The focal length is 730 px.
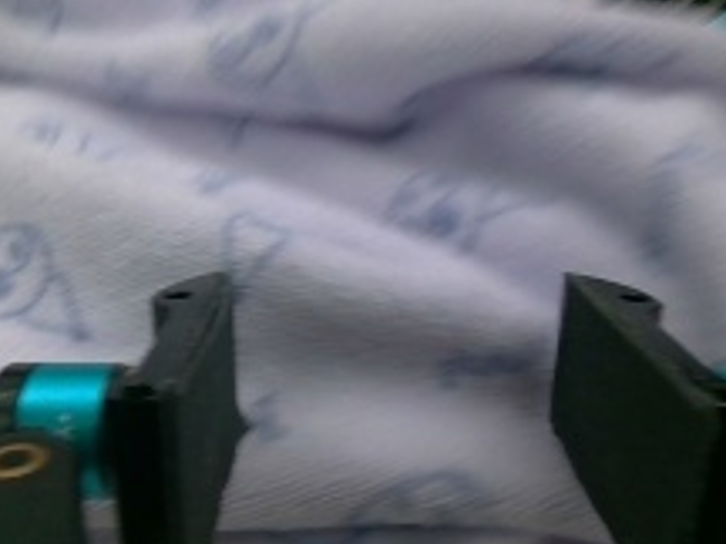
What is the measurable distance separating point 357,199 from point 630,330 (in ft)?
0.247

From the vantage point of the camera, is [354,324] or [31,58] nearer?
[354,324]

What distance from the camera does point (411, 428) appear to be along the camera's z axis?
11.8cm

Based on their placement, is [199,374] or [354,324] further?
[354,324]

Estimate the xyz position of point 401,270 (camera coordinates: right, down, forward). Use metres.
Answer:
(0.006, 0.000, 0.121)

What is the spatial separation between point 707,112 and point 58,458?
5.88 inches

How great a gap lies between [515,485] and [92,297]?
0.259 feet

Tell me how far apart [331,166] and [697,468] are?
10.6 cm

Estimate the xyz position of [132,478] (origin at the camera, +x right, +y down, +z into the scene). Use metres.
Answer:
(-0.024, 0.022, 0.074)

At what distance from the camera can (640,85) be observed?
0.166m

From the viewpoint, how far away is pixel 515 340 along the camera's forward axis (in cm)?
12.0

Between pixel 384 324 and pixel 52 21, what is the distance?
0.125m

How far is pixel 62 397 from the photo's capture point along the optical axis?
8.0cm

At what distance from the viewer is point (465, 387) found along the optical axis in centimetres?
12.2

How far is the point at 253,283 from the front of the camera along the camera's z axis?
4.74 inches

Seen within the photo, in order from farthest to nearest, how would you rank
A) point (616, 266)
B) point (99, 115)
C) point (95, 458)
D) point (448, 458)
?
point (99, 115) → point (616, 266) → point (448, 458) → point (95, 458)

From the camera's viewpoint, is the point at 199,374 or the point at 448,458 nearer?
the point at 199,374

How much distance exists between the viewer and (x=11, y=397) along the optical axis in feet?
0.261

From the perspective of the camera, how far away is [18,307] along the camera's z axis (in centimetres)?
12.6

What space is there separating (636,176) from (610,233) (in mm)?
12

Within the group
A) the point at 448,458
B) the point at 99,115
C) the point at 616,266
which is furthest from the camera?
the point at 99,115

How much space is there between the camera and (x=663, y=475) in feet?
0.256

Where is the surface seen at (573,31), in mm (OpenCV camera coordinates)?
(46, -53, 166)
